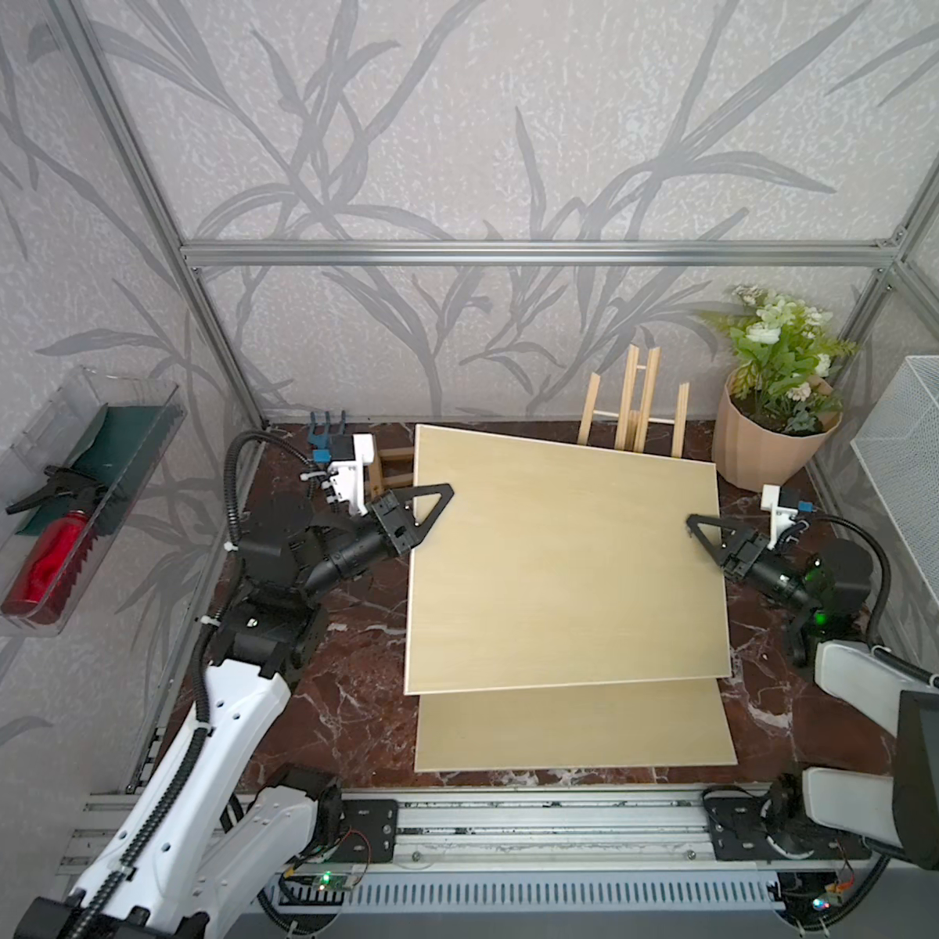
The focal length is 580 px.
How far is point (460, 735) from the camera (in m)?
0.822
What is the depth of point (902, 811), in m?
0.465
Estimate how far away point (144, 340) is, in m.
0.903
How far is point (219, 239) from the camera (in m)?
0.955
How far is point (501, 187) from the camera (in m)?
0.904
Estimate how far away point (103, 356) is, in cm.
81.5
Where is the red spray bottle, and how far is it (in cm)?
(41, 584), 57.0 cm
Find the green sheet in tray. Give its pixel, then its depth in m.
(125, 456), 0.685 m
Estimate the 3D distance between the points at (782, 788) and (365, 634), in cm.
61.8
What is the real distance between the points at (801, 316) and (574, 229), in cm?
39.3
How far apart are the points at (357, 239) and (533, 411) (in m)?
0.511
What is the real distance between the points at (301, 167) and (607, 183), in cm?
46.9
